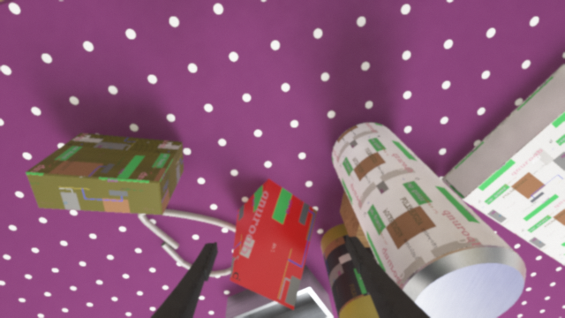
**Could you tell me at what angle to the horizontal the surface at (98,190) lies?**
0 degrees

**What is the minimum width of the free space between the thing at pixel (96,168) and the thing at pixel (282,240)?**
0.060m

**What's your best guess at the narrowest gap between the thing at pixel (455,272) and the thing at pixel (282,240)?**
0.044m

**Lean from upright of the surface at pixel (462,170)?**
1 degree

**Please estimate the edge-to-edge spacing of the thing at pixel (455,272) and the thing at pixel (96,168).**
0.119m

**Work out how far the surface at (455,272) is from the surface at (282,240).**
0.139m

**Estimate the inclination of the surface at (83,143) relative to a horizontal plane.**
90 degrees

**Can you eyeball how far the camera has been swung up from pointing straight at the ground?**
29 degrees

